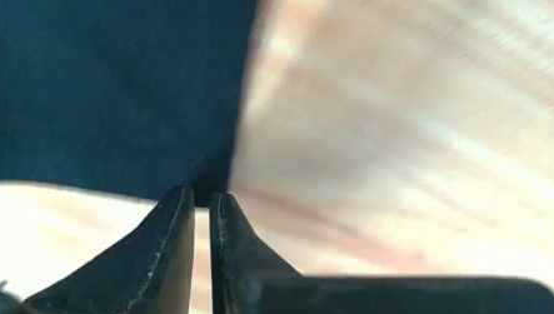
Q: How far off is the surface at 60,61 from the surface at 538,278? Use a full sentence.
A: The vector from the surface at 538,278 to the surface at 60,61 has a length of 0.16 m.
Q: How far off is the surface at 184,33 from the surface at 153,172? Use a full sentence.
A: The vector from the surface at 153,172 to the surface at 184,33 has a length of 0.04 m.
Q: How far off is the surface at 226,104 from the surface at 364,257? Use a full sentence.
A: The vector from the surface at 364,257 to the surface at 226,104 has a length of 0.07 m.
Q: The surface at 364,257 vs the surface at 400,0: how much deeper into the scene is the first? Use a full sentence.
A: The distance from the camera to the surface at 364,257 exceeds that to the surface at 400,0 by 0.05 m.
Q: quick check: the surface at 226,104 or the surface at 538,278 closer to cam? Use a full sentence.
A: Between the surface at 538,278 and the surface at 226,104, the nearer to the camera turns out to be the surface at 226,104.
Q: Which is farther away in this picture, the surface at 153,172 or the surface at 184,33? Use a full sentence.
A: For the surface at 153,172 versus the surface at 184,33, the deeper object is the surface at 153,172.
Q: What's the depth to the surface at 60,61? Use a full sentence.
A: The camera is separated from the surface at 60,61 by 0.14 m.
